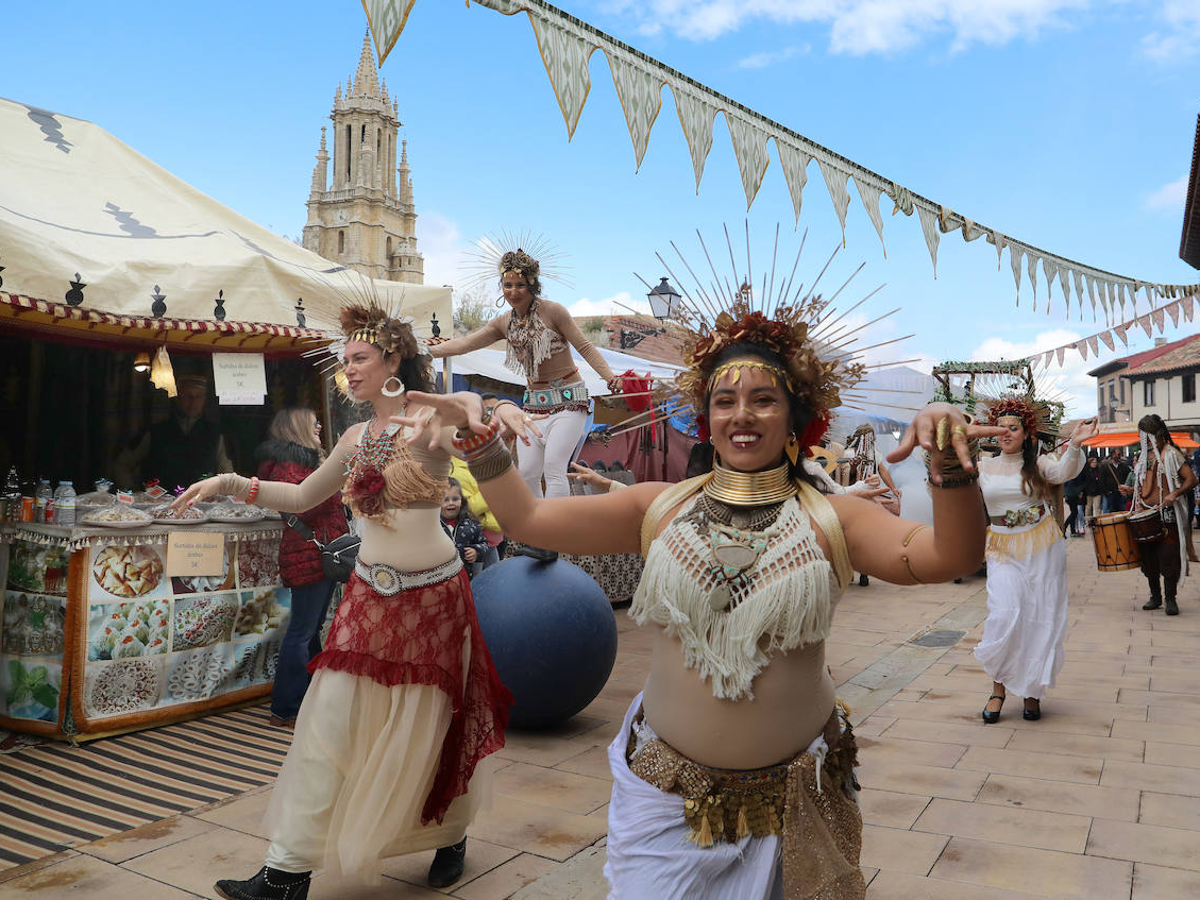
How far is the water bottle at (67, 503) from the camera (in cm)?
496.1
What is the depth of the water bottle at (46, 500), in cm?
503.1
